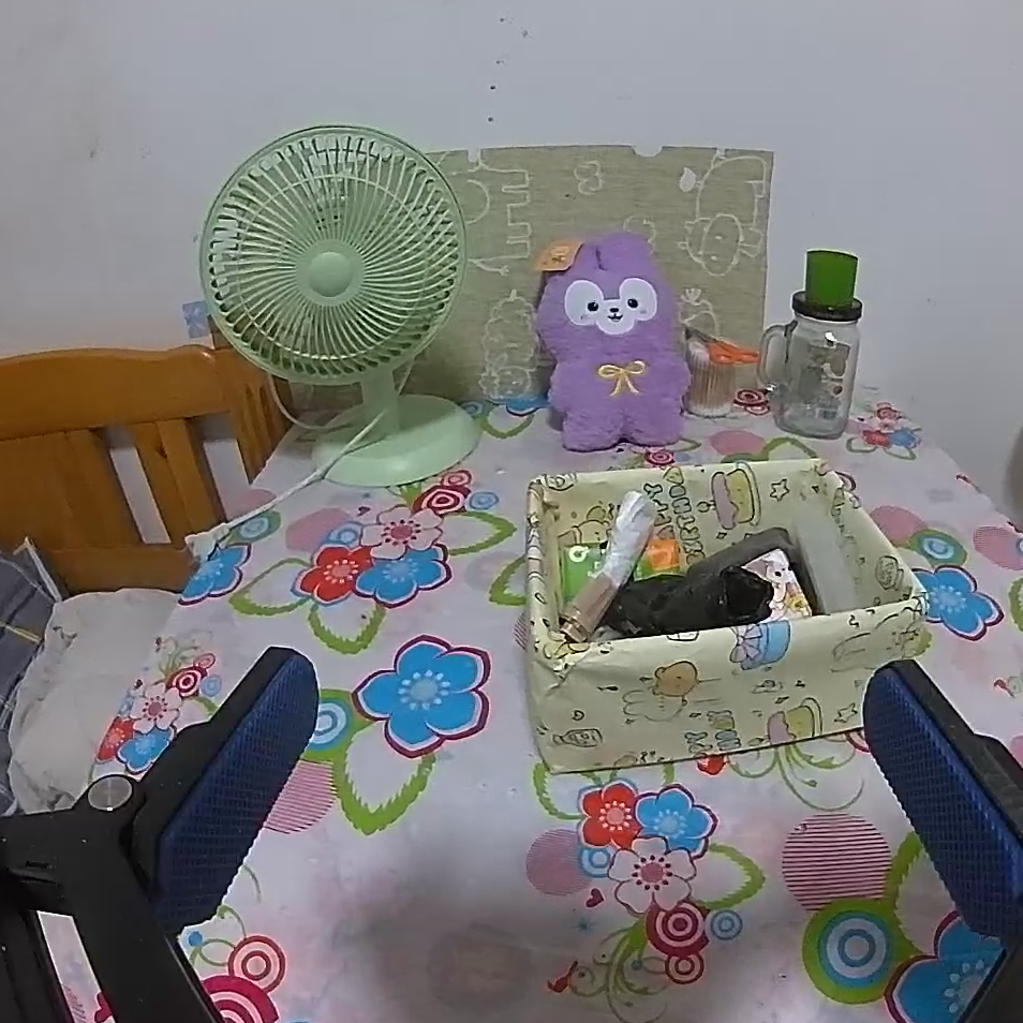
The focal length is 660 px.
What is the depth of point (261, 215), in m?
0.43
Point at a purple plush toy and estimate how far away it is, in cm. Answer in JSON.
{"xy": [608, 350], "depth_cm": 61.5}
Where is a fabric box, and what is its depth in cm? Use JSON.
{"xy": [723, 627], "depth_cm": 28.4}
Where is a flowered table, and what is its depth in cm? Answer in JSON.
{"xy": [473, 950], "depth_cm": 23.3}
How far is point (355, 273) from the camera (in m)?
0.46
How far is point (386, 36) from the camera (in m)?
0.55
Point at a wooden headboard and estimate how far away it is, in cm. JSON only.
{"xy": [54, 456], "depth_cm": 69.3}
